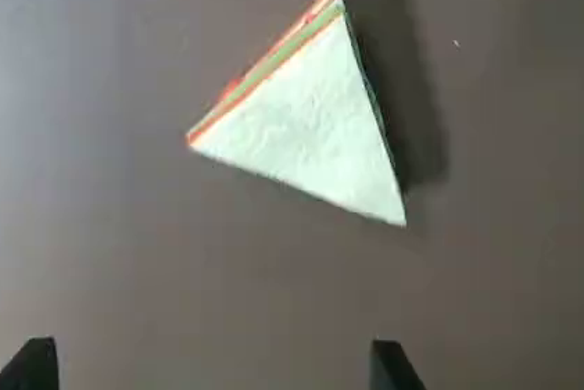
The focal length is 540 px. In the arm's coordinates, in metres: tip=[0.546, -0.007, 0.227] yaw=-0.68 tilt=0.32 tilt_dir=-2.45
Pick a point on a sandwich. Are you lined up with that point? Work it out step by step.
Sandwich: pixel (301, 115)
Where the gripper would land: (252, 128)
Offset right in the picture ≈ 0.029 m
Offset up in the picture ≈ 0.008 m
Picture right, in the arm's axes = (cos(yaw), sin(yaw)) = (cos(-0.68), sin(-0.68)) = (0.778, -0.629)
Picture up, in the arm's axes = (-sin(yaw), cos(yaw)) = (0.629, 0.778)
Move = offset right × picture right + offset up × picture up = 0.029 × (0.778, -0.629) + 0.008 × (0.629, 0.778) = (0.028, -0.012) m
New position = tip + move = (0.546, -0.007) + (0.028, -0.012) = (0.574, -0.019) m
Length of the move = √(0.028² + (-0.012)²) = 0.030 m
Lined up (within 0.02 m)? 0.030 ≥ 0.02, so no
